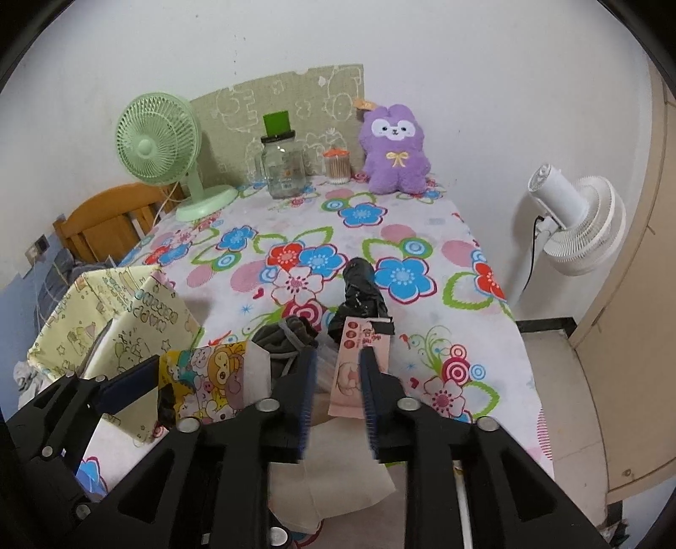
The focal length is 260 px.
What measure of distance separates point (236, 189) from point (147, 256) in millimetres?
308

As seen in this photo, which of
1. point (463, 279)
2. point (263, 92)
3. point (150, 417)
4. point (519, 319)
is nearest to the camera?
point (150, 417)

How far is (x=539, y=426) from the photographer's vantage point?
0.15 m

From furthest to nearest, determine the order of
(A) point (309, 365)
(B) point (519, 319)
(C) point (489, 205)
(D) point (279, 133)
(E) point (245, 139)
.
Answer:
(B) point (519, 319) → (C) point (489, 205) → (E) point (245, 139) → (D) point (279, 133) → (A) point (309, 365)

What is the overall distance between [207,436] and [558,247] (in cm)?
71.8

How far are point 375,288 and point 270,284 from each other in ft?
0.46

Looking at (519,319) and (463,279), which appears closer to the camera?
(463,279)

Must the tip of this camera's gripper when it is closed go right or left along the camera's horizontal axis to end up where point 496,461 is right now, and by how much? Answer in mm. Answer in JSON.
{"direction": "right", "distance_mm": 40}

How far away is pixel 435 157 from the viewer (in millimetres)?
560

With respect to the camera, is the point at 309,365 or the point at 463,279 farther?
the point at 463,279

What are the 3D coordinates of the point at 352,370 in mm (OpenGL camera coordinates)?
(12, -61, -190)

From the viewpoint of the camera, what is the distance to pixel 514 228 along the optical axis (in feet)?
2.14

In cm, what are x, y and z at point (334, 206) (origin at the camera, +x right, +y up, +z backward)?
(-0.2, 15.5, -47.1)

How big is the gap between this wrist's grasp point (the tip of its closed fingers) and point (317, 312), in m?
0.15

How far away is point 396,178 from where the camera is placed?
468 millimetres

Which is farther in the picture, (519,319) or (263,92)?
(519,319)

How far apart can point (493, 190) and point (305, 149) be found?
1.700ft

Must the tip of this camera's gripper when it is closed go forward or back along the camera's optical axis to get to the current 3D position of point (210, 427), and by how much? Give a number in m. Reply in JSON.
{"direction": "back", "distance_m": 0.059}

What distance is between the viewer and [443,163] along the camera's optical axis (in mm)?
565

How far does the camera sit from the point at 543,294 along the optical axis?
2.740 feet

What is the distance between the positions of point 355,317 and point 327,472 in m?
0.13

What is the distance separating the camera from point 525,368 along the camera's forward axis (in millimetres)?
197

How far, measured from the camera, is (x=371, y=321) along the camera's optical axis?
21.9cm

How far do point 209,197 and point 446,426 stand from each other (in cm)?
66.2

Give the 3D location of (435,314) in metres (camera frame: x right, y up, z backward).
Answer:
(0.106, -0.027, -0.262)

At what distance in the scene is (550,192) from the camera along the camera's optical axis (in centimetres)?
40.4

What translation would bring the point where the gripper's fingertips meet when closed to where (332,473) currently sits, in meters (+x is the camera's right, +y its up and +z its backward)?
(-0.003, -0.089, -0.016)
